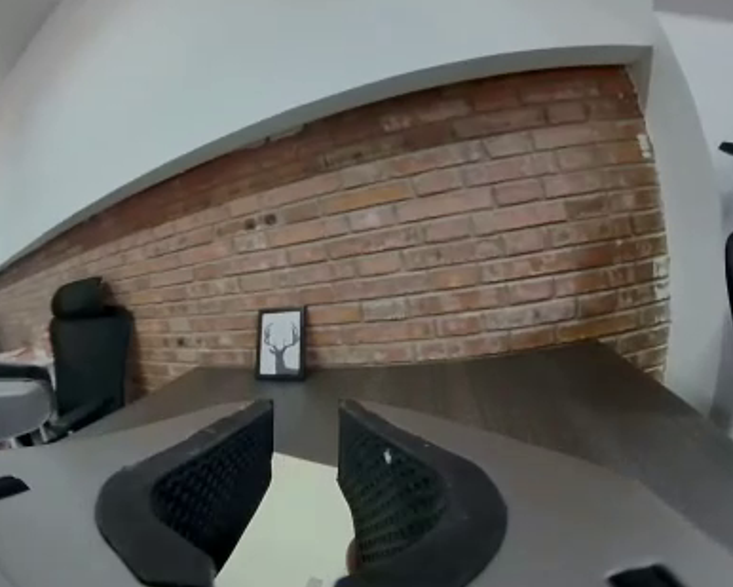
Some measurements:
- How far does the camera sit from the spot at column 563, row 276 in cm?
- ~65.7cm
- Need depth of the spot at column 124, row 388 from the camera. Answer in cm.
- ~84.9cm
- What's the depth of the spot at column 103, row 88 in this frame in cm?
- ~62.5cm
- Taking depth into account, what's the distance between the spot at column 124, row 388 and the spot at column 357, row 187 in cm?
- ~113.6cm
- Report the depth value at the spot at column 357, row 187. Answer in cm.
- ~69.8cm
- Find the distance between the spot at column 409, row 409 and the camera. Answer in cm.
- ~54.6cm
